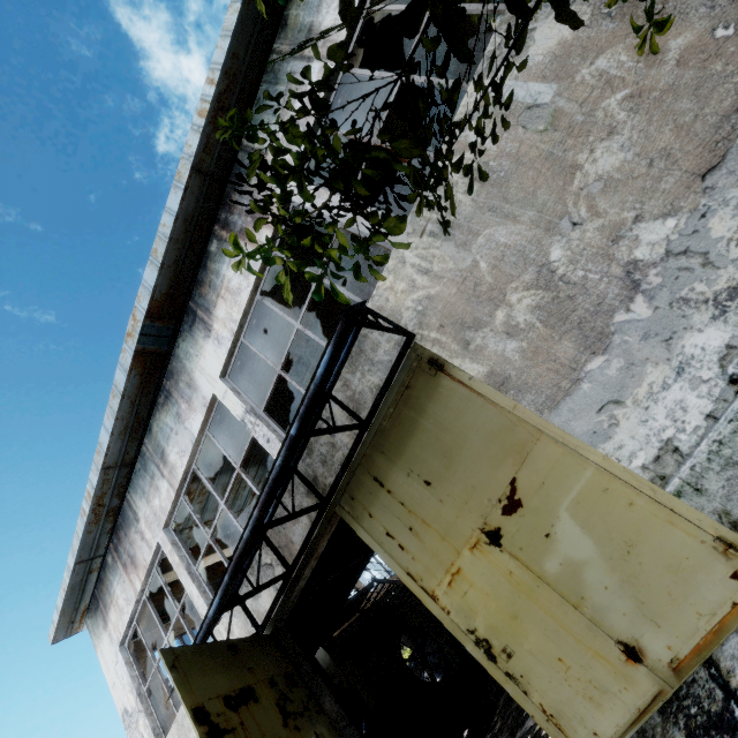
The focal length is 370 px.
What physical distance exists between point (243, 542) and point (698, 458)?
16.0 feet

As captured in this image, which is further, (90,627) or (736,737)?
(90,627)

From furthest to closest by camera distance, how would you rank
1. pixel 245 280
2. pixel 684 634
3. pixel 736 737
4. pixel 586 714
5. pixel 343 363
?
pixel 245 280
pixel 343 363
pixel 586 714
pixel 684 634
pixel 736 737

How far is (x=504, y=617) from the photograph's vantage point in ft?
13.8

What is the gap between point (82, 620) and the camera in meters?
10.9

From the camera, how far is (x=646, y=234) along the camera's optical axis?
3.60 metres

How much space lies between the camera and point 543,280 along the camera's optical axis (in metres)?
4.11

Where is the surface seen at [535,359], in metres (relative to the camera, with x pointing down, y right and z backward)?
(-0.11, 1.87, -4.13)

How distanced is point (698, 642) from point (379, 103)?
9.00m

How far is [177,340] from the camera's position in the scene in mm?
8523

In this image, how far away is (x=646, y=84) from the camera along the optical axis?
3643 millimetres

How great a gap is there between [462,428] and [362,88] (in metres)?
6.44

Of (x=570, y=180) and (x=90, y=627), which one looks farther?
(x=90, y=627)

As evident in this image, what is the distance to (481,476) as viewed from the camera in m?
4.40

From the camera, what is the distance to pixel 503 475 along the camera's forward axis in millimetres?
4258

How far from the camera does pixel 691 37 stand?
3.46 metres

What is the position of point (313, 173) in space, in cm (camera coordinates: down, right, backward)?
(-130, -37, -246)

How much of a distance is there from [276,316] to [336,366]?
18.1ft

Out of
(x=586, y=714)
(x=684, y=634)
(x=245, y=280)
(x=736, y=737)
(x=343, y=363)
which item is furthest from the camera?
(x=245, y=280)

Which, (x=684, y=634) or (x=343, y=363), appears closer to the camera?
(x=684, y=634)

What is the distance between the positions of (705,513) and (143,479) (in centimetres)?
1055

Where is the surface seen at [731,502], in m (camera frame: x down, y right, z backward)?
(1.15, 3.14, -3.19)

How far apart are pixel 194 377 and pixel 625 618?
8043 millimetres
